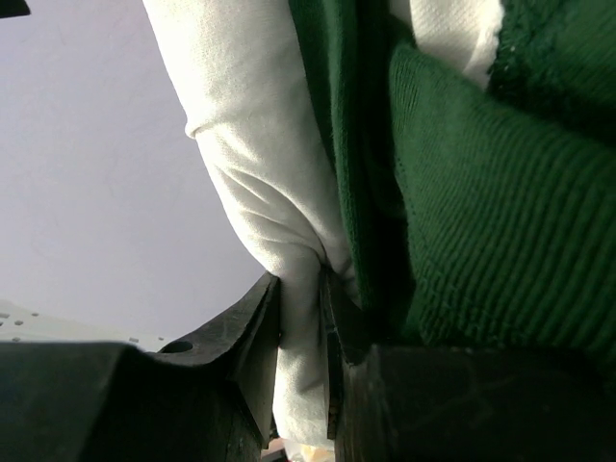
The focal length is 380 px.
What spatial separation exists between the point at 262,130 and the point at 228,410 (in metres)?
0.07

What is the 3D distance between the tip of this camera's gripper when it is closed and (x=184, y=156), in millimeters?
525

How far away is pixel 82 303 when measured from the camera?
63.1 cm

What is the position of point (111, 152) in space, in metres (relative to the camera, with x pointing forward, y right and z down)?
(0.589, -0.321, -0.120)

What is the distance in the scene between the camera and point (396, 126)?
0.262 feet

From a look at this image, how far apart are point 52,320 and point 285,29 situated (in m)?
0.35

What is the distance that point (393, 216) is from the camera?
9.6cm

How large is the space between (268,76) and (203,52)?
0.061 ft

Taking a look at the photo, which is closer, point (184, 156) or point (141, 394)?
point (141, 394)

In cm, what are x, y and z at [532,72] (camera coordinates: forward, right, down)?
(5.2, 3.0, -2.2)

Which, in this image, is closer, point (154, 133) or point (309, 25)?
point (309, 25)

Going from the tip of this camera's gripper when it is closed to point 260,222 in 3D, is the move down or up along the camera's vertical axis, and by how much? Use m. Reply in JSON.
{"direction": "up", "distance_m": 0.020}

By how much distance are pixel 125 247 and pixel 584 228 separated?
0.68 m

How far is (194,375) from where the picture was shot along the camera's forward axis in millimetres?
48

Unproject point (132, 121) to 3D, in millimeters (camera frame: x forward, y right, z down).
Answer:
(585, -286, -167)

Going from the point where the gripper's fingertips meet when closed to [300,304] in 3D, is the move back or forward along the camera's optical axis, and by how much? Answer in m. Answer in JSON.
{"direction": "back", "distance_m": 0.020}

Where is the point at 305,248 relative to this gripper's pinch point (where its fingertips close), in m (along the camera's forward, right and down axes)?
(-0.024, 0.002, -0.012)

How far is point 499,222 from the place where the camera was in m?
0.05

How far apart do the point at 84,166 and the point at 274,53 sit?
23.67 inches

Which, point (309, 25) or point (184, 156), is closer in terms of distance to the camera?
point (309, 25)

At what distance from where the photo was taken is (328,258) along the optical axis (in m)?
0.13

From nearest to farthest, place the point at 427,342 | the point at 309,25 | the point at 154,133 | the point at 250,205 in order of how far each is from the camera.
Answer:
the point at 427,342, the point at 309,25, the point at 250,205, the point at 154,133

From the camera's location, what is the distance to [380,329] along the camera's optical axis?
88mm

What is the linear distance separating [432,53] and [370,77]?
0.02 meters

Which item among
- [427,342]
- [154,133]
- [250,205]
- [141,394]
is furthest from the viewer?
[154,133]

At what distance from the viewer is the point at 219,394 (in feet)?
0.20

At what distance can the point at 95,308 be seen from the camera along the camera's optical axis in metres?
0.64
